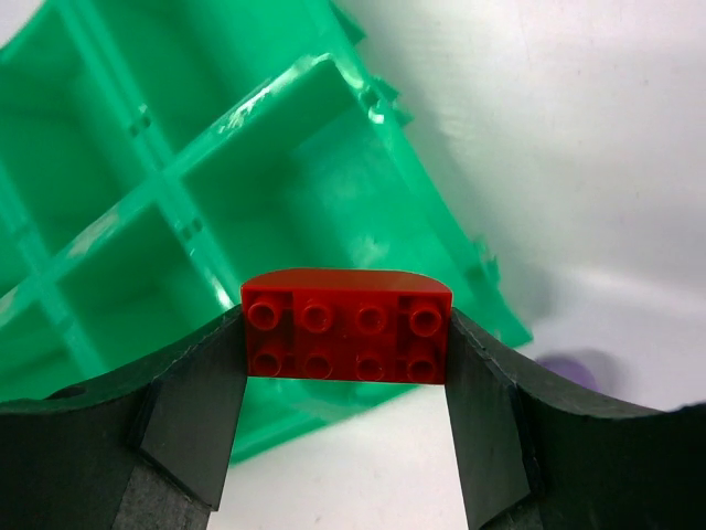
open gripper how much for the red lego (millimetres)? Approx. 37 millimeters.
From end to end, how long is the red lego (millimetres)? Approx. 59 millimeters.
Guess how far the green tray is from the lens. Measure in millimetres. Approx. 218 millimeters.
